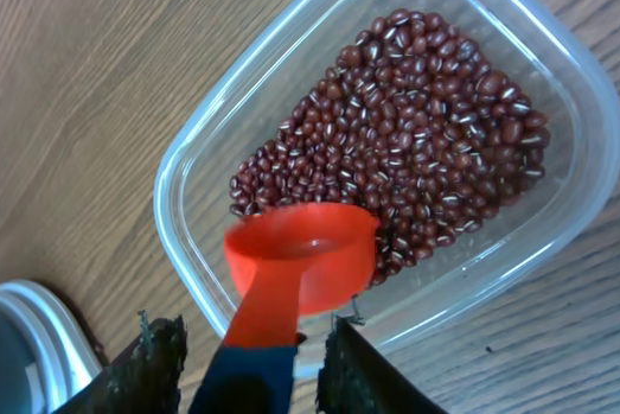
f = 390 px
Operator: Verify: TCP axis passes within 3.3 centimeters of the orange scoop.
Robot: Yes
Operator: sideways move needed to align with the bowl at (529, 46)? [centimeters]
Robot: Right: 7.9 centimeters
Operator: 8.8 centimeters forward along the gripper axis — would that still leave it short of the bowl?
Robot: No
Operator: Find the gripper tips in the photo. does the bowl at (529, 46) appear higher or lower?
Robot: Higher
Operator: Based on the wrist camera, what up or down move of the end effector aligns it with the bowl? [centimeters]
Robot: Up: 6.5 centimeters
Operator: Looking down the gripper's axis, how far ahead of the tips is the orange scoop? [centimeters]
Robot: Around 6.5 centimeters
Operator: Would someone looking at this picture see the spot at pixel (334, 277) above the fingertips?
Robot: Yes
